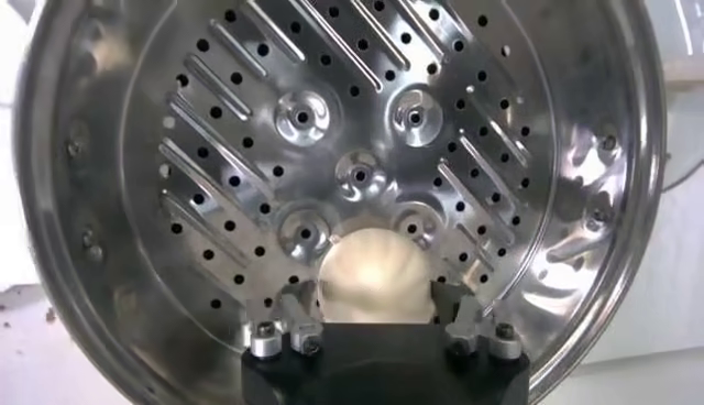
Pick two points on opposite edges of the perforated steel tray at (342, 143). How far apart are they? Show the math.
True size ≈ 37.1 cm
Edge pixels: (24, 201), (656, 201)
Size in the image = 656 - 24 = 632 px
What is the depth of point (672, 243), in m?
0.48
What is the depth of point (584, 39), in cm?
22.8
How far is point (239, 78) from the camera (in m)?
0.24
